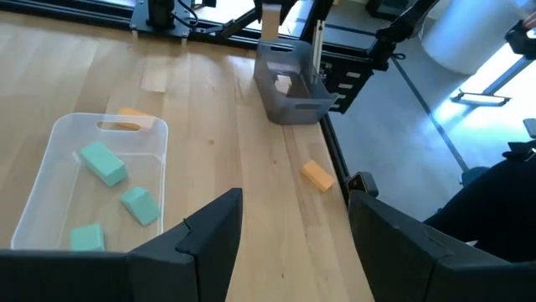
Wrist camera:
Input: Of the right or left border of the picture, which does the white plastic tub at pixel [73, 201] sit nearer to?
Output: left
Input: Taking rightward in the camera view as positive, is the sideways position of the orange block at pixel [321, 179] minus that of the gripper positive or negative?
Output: positive
